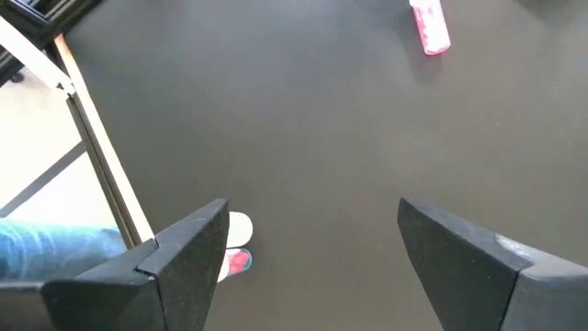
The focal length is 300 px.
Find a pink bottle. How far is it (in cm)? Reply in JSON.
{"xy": [429, 17], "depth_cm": 27.8}
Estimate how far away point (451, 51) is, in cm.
28.4
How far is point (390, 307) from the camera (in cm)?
25.4
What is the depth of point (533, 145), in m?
0.249
